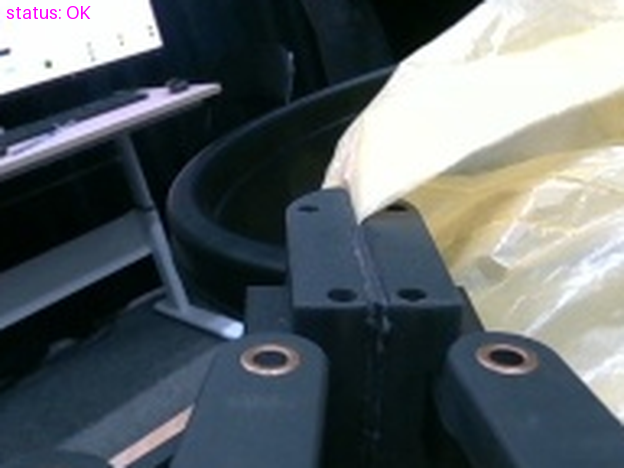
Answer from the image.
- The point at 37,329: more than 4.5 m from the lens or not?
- No
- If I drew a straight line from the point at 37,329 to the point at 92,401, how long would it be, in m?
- 0.4 m
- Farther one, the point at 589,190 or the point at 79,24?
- The point at 79,24
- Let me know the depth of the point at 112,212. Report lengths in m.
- 2.3 m
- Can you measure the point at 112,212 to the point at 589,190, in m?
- 2.3 m
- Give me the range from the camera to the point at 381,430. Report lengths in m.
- 0.1 m
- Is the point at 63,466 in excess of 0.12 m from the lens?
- No
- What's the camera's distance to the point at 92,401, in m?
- 2.0 m
